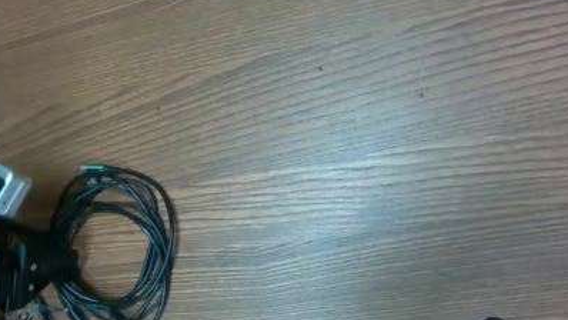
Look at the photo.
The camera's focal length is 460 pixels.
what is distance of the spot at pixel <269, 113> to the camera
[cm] around 47.6 cm
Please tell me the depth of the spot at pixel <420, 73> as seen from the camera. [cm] around 45.3 cm
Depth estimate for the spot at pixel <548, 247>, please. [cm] around 41.6 cm
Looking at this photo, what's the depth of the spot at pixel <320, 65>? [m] around 0.472 m
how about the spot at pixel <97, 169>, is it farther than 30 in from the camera no
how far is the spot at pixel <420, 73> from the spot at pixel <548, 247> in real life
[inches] around 7.5 in
